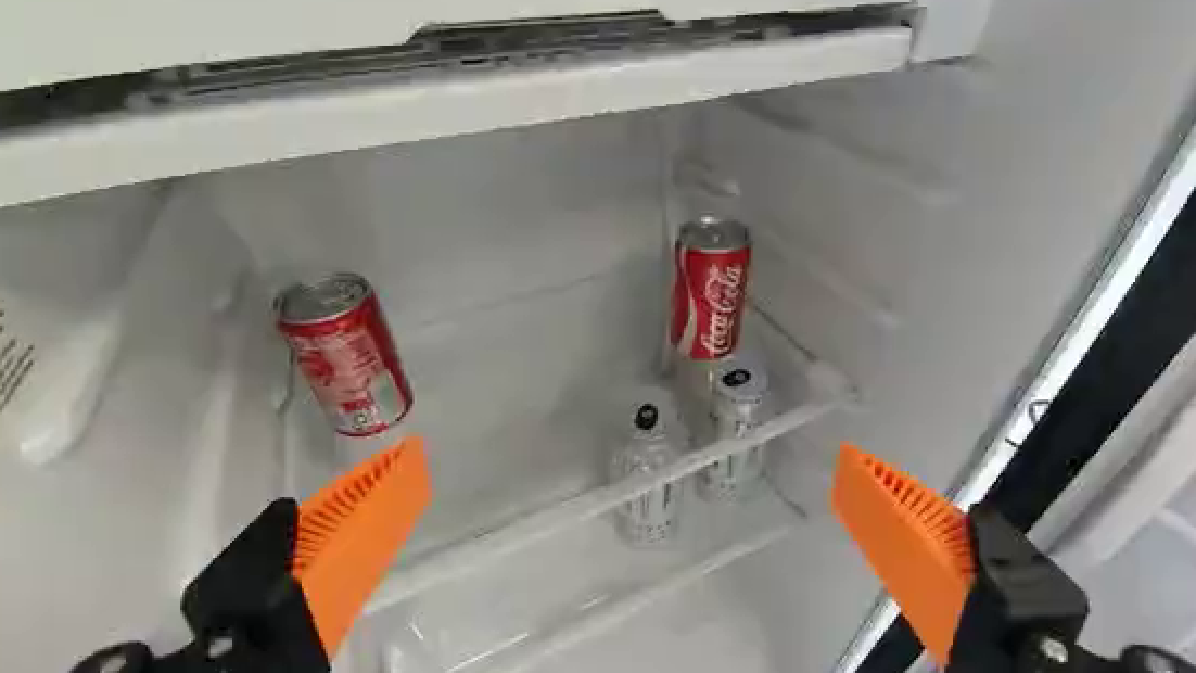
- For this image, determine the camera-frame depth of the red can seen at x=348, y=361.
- I'd say 32.1 centimetres.
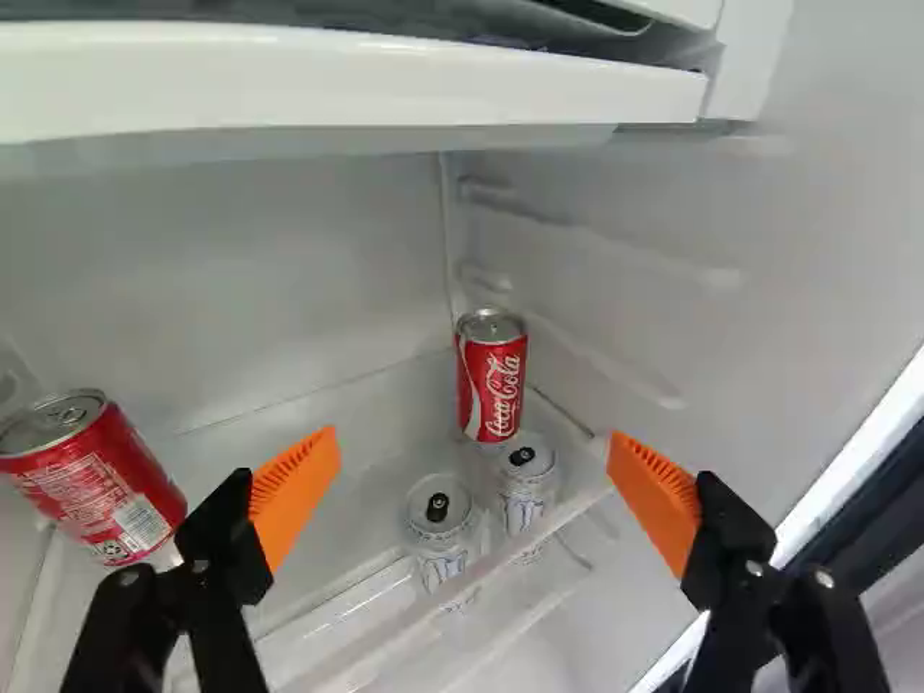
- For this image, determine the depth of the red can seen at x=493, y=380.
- I'd say 26.0 centimetres.
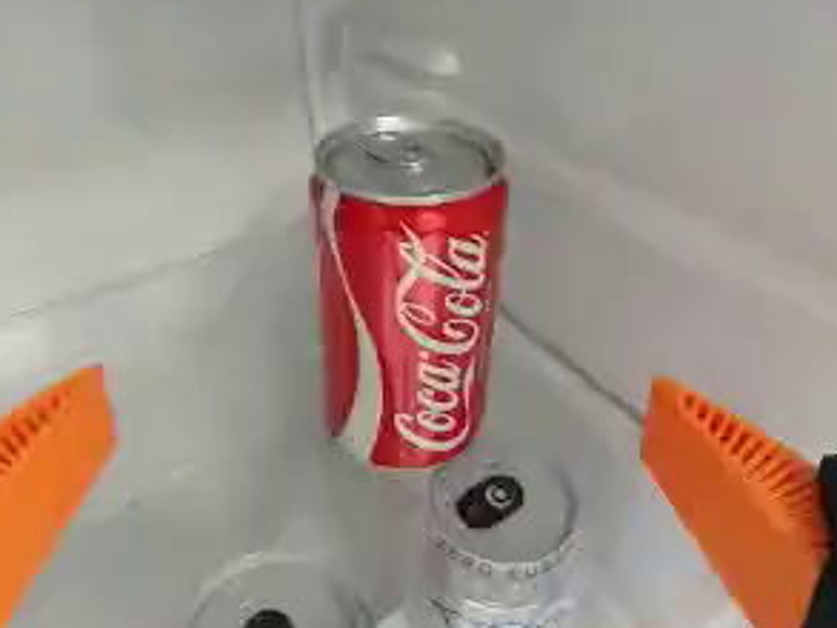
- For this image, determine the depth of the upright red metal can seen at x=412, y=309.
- I'd say 18.8 centimetres.
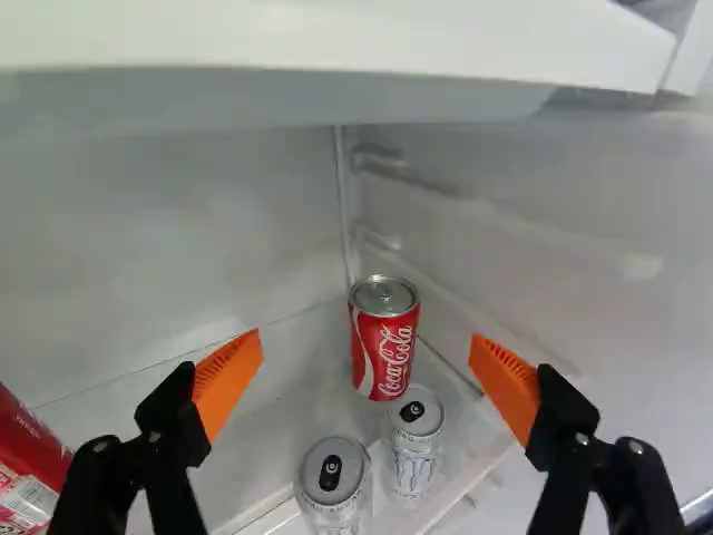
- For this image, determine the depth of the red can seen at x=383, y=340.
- I'd say 19.7 centimetres.
